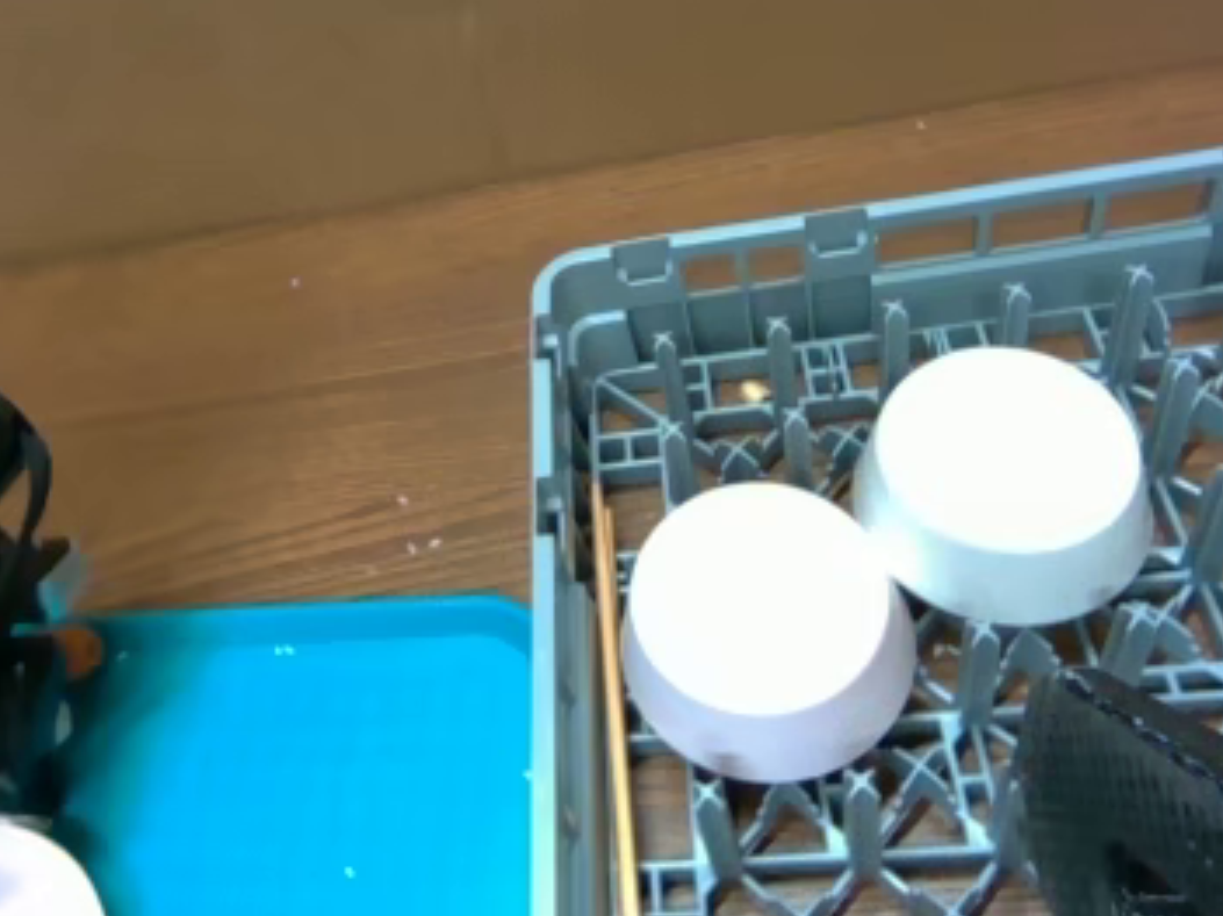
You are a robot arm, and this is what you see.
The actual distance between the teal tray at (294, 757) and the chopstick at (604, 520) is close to 19 cm.
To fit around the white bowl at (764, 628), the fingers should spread 11 cm.
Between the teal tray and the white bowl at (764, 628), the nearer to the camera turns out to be the white bowl.
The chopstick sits 56 cm from the camera.
